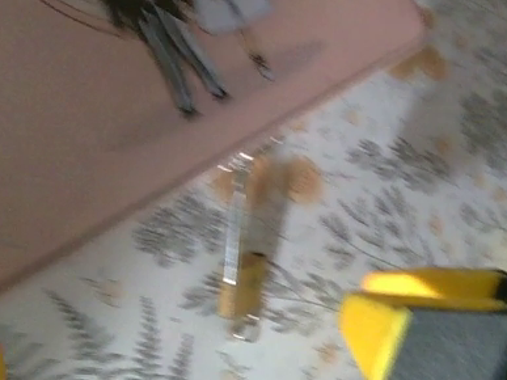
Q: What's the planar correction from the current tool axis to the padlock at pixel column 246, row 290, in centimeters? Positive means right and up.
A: [-0.3, -10.1]
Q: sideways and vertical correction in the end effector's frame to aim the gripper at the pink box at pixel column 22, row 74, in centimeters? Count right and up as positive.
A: [-6.6, 3.3]
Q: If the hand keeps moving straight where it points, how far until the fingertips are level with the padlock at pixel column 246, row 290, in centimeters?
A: 14.0
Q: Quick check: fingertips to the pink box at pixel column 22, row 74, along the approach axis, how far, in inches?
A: 2.8
